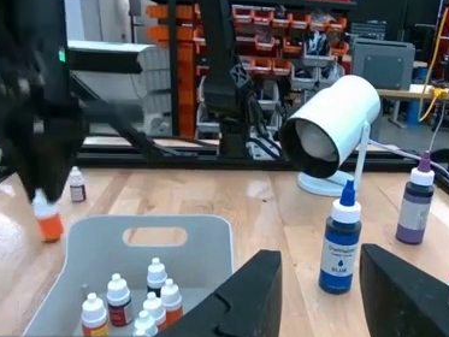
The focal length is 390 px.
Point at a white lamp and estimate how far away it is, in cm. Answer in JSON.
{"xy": [323, 131], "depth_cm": 51.8}
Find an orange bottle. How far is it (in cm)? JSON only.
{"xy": [47, 214], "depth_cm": 41.1}
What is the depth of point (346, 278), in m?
0.38
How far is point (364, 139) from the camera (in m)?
0.57
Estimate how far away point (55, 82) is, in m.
0.30
